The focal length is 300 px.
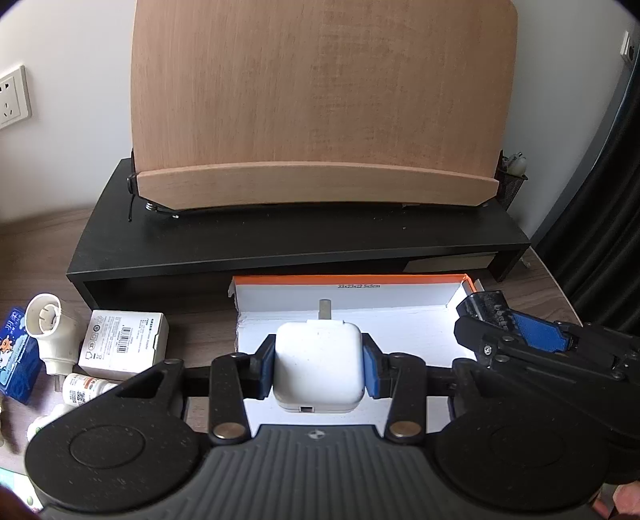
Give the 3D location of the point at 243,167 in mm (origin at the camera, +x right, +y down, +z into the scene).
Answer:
(-61, -85, 225)

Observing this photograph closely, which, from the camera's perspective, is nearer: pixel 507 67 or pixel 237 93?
pixel 237 93

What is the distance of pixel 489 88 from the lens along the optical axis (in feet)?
0.782

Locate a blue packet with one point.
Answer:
(16, 360)

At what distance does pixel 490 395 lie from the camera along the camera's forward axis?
0.079m

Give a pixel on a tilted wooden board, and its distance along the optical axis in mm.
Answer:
(320, 100), 220 mm

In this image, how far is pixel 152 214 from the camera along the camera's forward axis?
0.234 m

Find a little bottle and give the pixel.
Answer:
[86, 390]

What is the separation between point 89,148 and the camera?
286 mm

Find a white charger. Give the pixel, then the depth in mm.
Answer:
(318, 366), 121 mm

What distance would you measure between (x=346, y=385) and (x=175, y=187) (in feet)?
0.659

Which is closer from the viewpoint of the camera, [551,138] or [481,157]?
[481,157]

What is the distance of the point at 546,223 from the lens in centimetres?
64.1

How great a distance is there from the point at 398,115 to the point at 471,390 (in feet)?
0.812

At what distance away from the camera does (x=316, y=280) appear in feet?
0.823

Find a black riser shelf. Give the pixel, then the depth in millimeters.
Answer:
(304,240), 238 millimeters

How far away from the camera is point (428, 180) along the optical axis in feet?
0.895

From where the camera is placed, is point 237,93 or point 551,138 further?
point 551,138

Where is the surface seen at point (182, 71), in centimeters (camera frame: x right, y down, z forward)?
(-10.7, -15.9, 17.7)

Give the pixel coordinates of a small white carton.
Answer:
(122, 344)

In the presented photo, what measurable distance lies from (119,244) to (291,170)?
6.21 inches

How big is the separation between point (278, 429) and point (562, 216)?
839 mm

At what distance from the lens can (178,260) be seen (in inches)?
8.18
